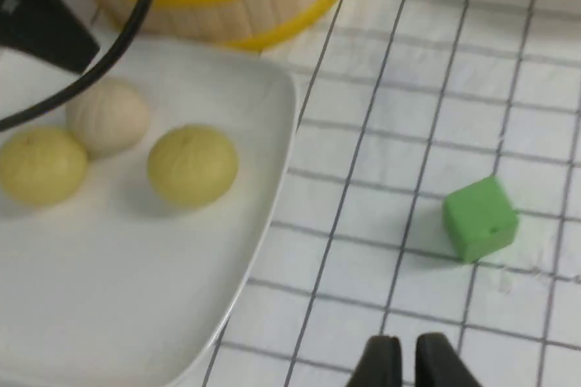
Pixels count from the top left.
Tell me how wide the green cube is. 4.2 cm
